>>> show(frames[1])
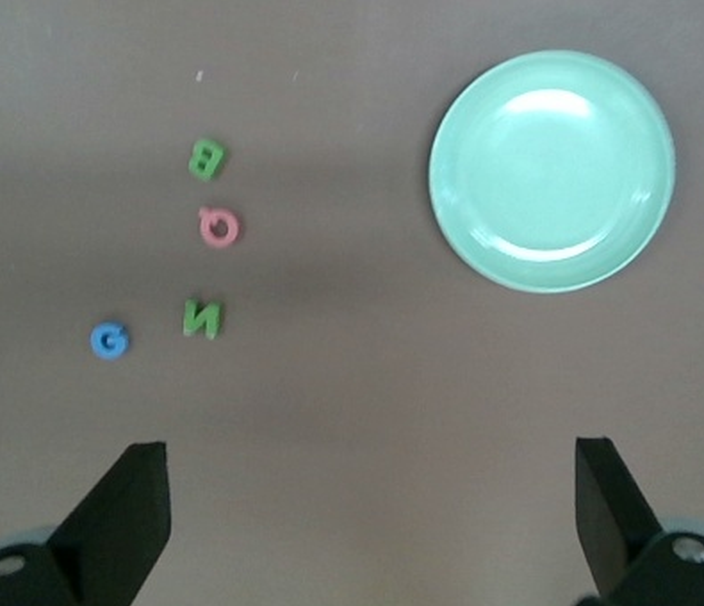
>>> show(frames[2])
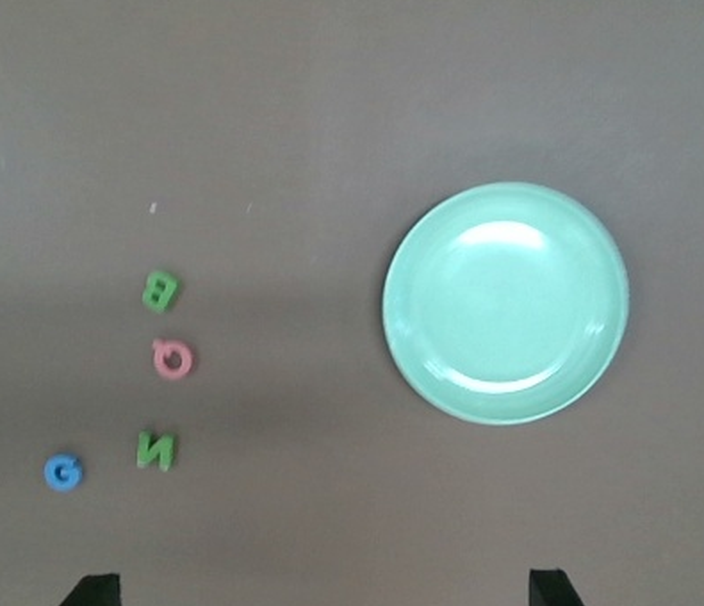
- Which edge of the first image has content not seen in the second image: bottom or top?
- Bottom.
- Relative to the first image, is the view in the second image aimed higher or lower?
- Higher.
